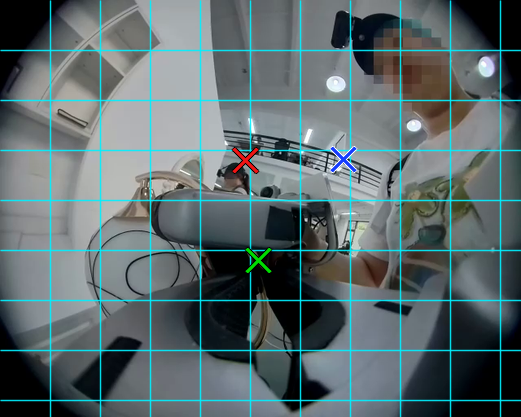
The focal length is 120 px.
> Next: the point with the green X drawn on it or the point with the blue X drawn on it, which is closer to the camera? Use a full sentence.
In the comparison between the point with the green X drawn on it and the point with the blue X drawn on it, the closer to the camera is the point with the green X drawn on it.
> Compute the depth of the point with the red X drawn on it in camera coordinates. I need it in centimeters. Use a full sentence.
Measured from the camera, the point with the red X drawn on it is 381 cm away.
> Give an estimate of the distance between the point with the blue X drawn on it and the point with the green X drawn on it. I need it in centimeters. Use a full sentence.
The distance of the point with the blue X drawn on it from the point with the green X drawn on it is about 508 cm.
